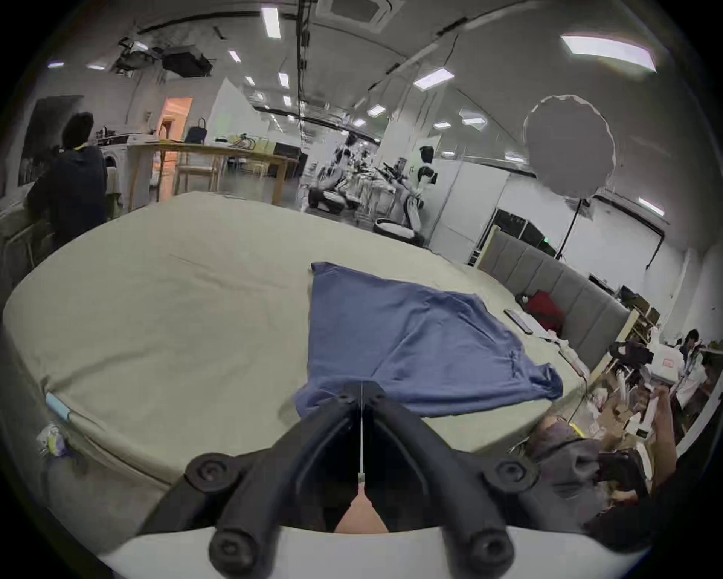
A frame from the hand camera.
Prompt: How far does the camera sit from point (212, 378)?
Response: 8 inches.

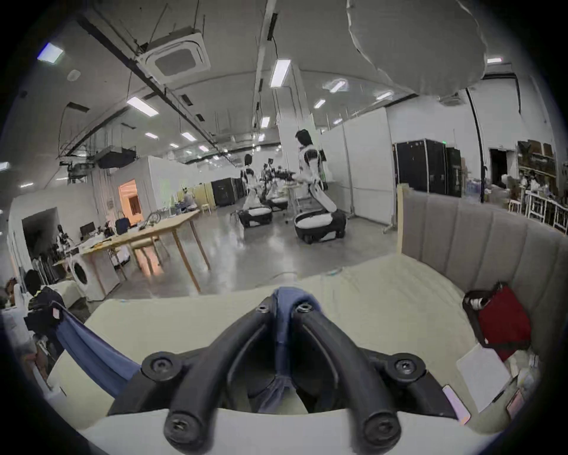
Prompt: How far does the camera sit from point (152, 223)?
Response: 62 inches.

